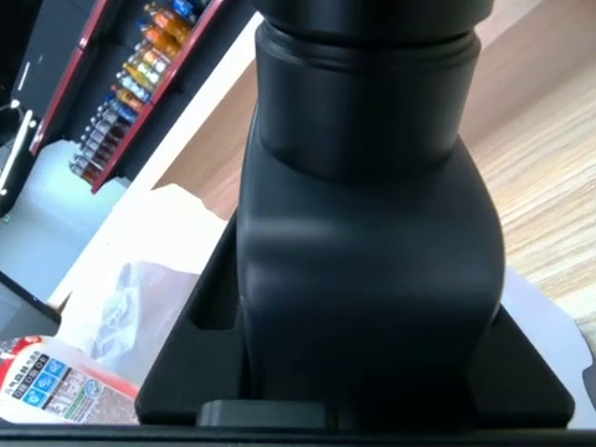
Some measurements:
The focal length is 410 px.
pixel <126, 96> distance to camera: 204.9 cm
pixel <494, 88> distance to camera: 33.5 cm
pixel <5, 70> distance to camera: 382.3 cm
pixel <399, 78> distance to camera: 5.4 cm
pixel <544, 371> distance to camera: 7.4 cm
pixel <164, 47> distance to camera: 190.3 cm
